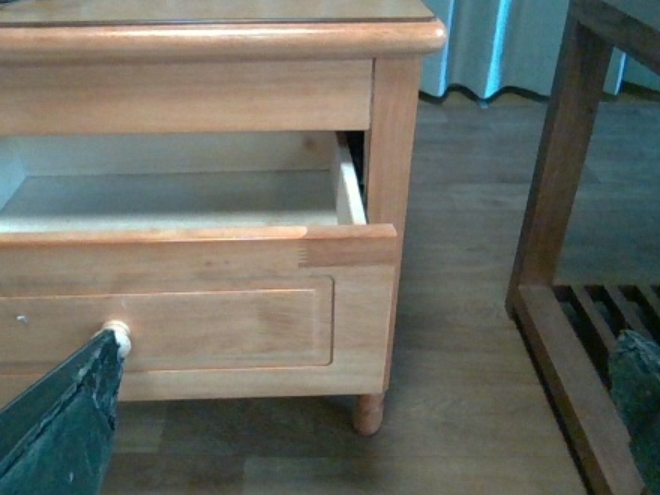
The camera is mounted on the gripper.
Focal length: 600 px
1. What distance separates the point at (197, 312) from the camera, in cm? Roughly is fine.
Depth: 40 cm.
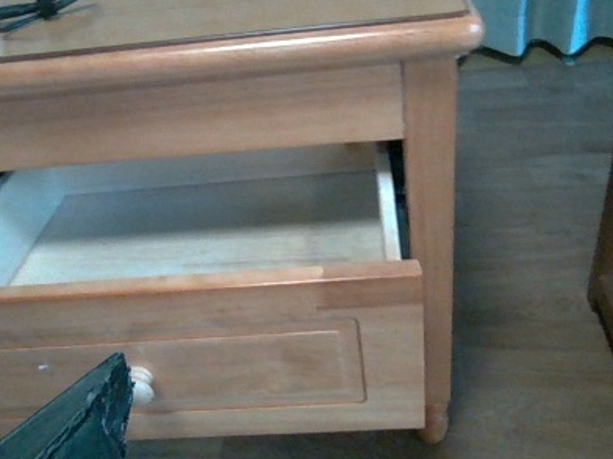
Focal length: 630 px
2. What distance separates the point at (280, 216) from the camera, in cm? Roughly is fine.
Depth: 59 cm.
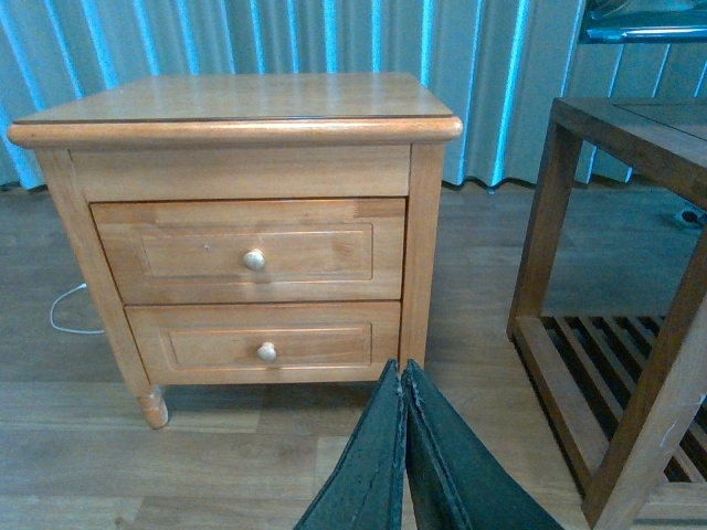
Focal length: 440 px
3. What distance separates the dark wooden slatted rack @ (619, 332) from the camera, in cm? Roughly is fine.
Depth: 84 cm.
